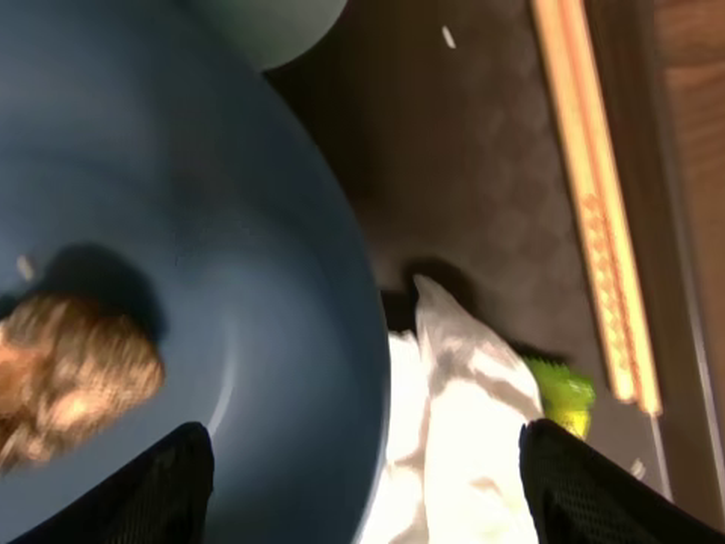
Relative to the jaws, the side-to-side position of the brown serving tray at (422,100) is 1.7 cm to the right.
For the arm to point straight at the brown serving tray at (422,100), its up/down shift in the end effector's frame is 5.3 cm up.
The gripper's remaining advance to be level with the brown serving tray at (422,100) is 8.9 cm.
